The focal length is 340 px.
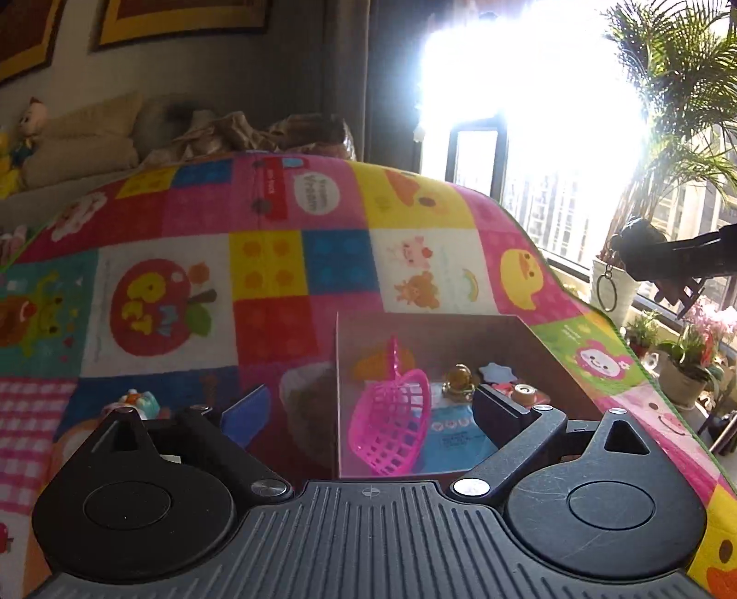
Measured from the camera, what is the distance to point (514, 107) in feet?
7.227

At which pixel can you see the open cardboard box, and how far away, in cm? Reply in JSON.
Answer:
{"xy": [544, 350], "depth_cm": 29.7}

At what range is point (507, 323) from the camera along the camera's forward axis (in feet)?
1.159

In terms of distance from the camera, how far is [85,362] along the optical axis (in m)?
0.301

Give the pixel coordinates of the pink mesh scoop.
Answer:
[392,426]

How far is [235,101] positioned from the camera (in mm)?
1024

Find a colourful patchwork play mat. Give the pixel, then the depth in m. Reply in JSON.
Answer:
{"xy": [276, 258], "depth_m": 0.451}

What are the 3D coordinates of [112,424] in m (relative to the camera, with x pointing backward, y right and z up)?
(-0.071, -0.071, -0.033)

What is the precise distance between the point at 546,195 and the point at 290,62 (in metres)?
1.913

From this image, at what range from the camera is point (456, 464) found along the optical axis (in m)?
0.202

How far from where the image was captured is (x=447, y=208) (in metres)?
0.575

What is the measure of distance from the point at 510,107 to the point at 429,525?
2.926 metres

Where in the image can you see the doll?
(638, 242)

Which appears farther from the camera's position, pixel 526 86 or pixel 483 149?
pixel 483 149

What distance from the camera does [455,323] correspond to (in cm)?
35.1

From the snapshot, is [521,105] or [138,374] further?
[521,105]

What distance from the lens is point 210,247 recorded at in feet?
1.391

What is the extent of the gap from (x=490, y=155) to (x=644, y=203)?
5.253 ft

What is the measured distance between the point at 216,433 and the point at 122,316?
381mm

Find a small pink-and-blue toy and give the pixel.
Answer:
(135,401)

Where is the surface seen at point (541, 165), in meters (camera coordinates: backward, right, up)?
(-2.127, 1.240, 1.005)

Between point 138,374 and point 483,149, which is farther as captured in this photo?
point 483,149
